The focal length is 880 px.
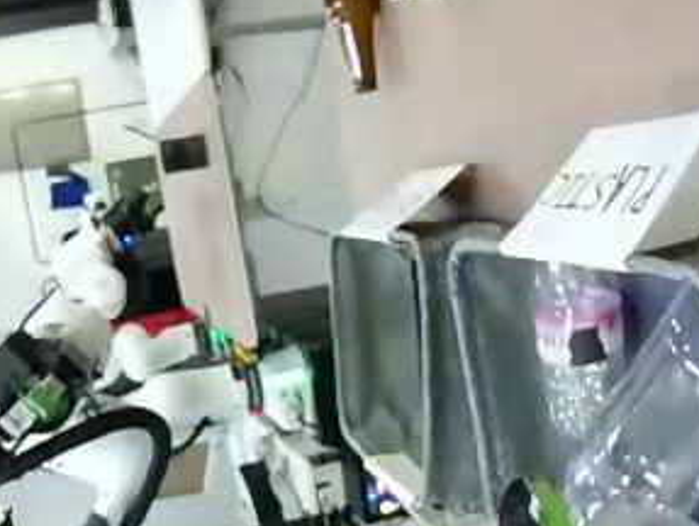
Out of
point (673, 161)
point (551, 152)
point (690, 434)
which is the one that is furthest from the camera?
point (551, 152)

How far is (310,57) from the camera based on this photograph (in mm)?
2738

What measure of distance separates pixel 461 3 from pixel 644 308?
31.3 centimetres

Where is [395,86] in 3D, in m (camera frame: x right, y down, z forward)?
(0.049, -0.179, 0.892)

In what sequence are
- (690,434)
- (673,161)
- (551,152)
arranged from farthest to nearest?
(551,152), (690,434), (673,161)

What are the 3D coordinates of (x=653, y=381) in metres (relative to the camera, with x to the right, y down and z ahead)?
(0.186, 0.069, 0.515)

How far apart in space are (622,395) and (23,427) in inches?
19.20

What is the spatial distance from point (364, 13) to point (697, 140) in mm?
531

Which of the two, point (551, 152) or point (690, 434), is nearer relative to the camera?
point (690, 434)

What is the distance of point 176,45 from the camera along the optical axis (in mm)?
2114

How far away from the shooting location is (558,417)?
59.2 cm

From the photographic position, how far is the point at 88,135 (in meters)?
5.683

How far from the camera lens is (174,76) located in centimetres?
216.5

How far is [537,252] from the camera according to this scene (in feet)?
1.563

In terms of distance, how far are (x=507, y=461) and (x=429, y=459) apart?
66mm

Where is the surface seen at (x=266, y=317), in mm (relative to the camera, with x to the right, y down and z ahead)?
(-202, 134, 2165)

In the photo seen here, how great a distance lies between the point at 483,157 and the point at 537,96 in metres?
0.110

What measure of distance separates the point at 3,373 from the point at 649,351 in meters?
0.532

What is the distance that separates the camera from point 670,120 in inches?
17.64

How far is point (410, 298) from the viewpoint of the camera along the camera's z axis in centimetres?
84.0

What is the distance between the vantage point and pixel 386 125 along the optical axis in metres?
0.939
